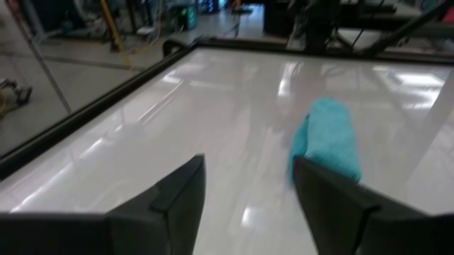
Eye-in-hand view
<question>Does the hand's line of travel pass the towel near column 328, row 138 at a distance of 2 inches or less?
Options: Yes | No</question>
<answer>No</answer>
